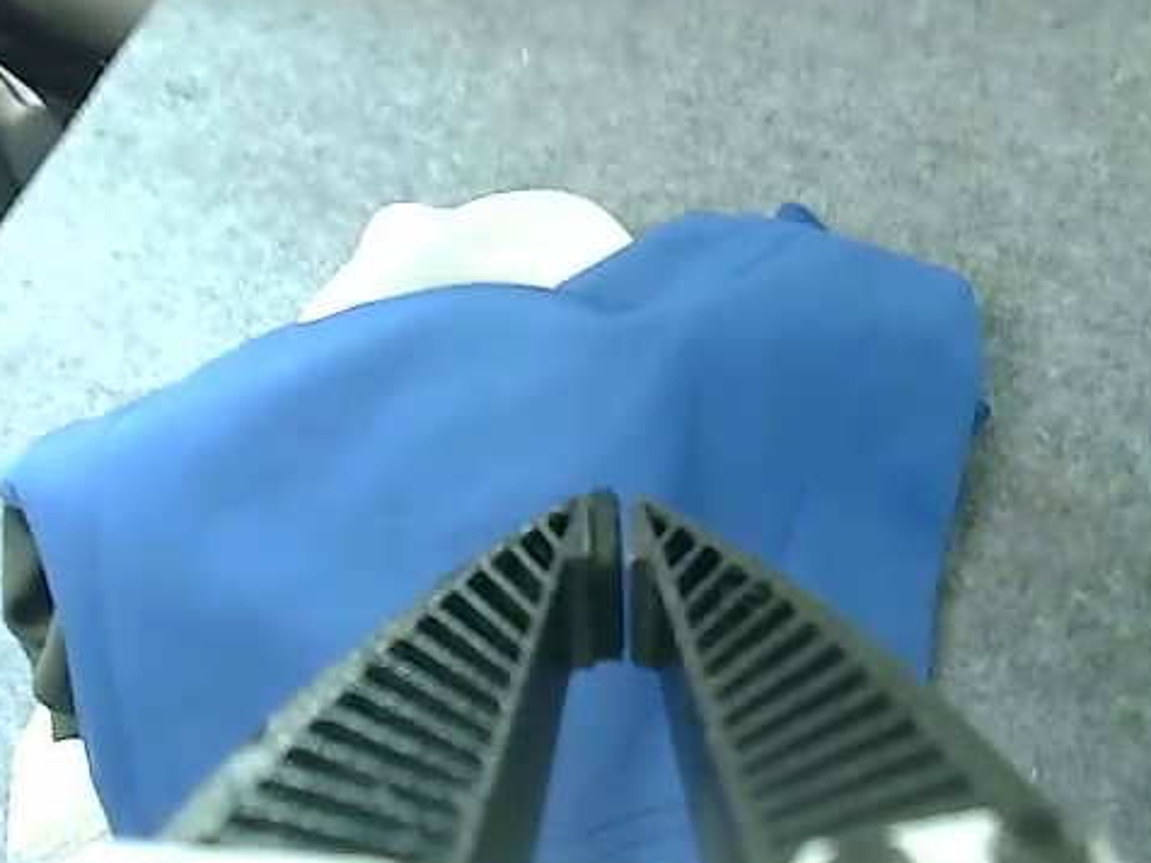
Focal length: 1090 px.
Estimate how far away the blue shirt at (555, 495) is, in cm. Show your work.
Actual size ≈ 25.2 cm
Edges: (56, 599), (984, 406)
Size in pixels = √((984 − 56)² + (599 − 406)²) = 948 px
Depth = focal length × actual size ÷ size in pixels = 1090 × 25.2 ÷ 948 = 29.0 cm
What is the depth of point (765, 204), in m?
0.44
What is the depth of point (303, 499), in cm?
28.1
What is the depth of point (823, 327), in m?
0.31
